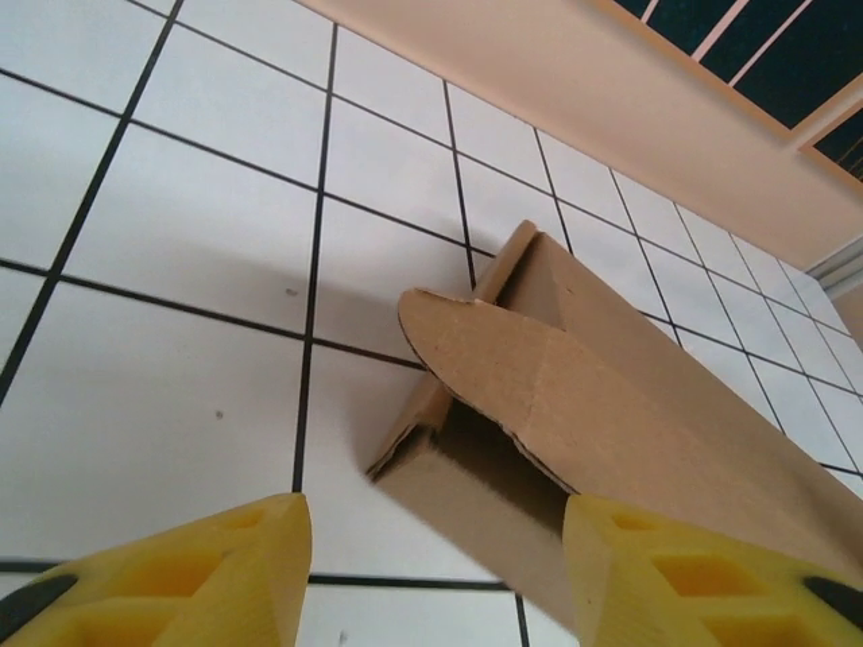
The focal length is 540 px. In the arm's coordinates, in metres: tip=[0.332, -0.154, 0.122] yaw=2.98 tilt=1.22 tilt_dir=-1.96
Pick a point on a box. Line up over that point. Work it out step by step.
Box: pixel (576, 398)
Spot straight below the gripper: (248, 628)
Offset right in the image ~ 0.043 m
Offset up in the image ~ 0.039 m
Image right, in the arm's axes = (cos(yaw), sin(yaw)) = (cos(2.98), sin(2.98)) = (-0.987, 0.161)
Image up, in the arm's axes = (-sin(yaw), cos(yaw)) = (-0.161, -0.987)
Move = offset right * image right + offset up * image up = 0.043 * (-0.987, 0.161) + 0.039 * (-0.161, -0.987) = (-0.049, -0.032) m
Target = tip + move = (0.332, -0.154) + (-0.049, -0.032) = (0.283, -0.186) m
Length of the move = sqrt((-0.049)**2 + (-0.032)**2) = 0.059 m
Lined up to begin with (within 0.02 m)? 0.059 >= 0.02, so no
